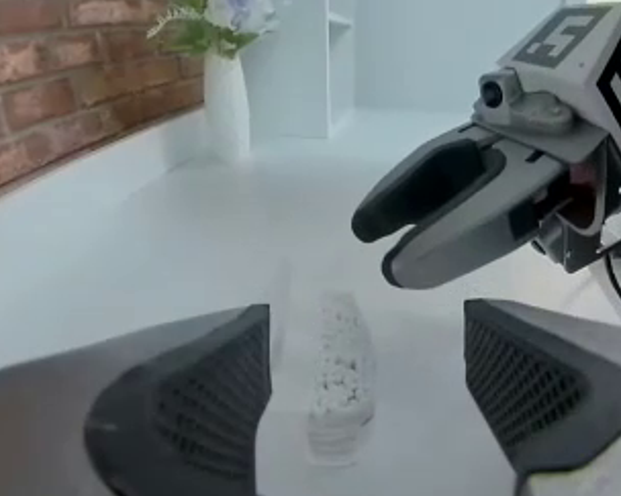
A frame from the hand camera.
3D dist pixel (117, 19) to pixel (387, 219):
0.545 m
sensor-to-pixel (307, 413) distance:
0.199 m
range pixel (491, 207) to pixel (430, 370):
0.139 m
